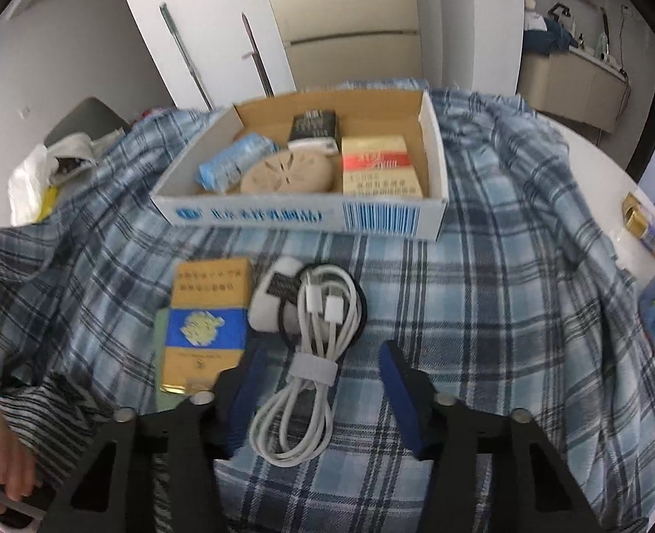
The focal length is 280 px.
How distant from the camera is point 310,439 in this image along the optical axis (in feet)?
0.360

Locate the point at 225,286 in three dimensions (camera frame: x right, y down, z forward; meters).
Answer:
(-0.062, 0.012, 0.158)

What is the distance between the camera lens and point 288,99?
0.933ft

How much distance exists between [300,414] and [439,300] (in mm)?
107

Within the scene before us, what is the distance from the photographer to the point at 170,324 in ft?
0.477

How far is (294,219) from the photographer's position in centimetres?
19.5

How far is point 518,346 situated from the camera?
13.3cm

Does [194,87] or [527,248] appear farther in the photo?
[194,87]

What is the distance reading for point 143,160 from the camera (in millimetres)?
313

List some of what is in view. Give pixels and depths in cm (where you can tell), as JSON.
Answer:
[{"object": "coiled white cable", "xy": [307, 370]}, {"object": "plaid cloth", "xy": [476, 289], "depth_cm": 15.9}, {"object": "cardboard box", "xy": [302, 215], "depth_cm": 18.8}, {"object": "black tissue pack", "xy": [314, 124], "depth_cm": 25.6}]

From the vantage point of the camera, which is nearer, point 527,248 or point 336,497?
point 336,497

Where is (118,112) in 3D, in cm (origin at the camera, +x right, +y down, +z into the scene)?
(-224.4, -169.9, 197.3)

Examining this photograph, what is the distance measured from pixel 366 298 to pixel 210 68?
5.802 ft

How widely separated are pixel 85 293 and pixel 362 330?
276mm

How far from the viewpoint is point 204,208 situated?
202 millimetres

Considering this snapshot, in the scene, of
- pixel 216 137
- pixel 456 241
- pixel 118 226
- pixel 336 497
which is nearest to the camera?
pixel 336 497

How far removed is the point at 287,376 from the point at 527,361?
14.5cm

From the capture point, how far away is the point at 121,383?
15.5 cm
